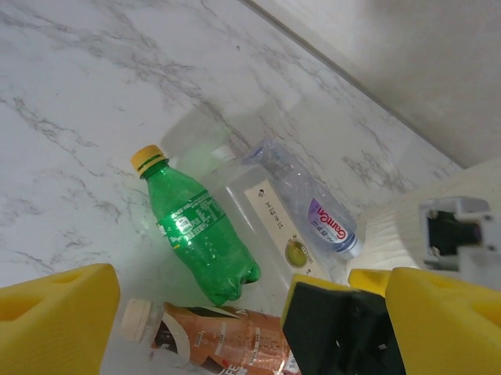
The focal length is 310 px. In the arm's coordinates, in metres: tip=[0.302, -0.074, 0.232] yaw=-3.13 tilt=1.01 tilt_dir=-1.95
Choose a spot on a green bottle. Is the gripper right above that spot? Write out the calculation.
Green bottle: at (199, 230)
Where the gripper would land: (129, 296)
Offset right in the picture ≈ 0.044 m
Offset up in the picture ≈ 0.054 m
Picture right, in the arm's axes = (cos(yaw), sin(yaw)) = (cos(-3.13), sin(-3.13)) = (-1.000, -0.012)
Picture up, in the arm's axes = (-sin(yaw), cos(yaw)) = (0.012, -1.000)
Move = offset right · picture right + offset up · picture up = 0.044 · (-1.000, -0.012) + 0.054 · (0.012, -1.000) = (-0.043, -0.055) m
New position = tip + move = (0.302, -0.074) + (-0.043, -0.055) = (0.259, -0.129) m
Distance to move = √((-0.043)² + (-0.055)²) = 0.070 m
Lined up (within 0.02 m)? 0.070 ≥ 0.02, so no
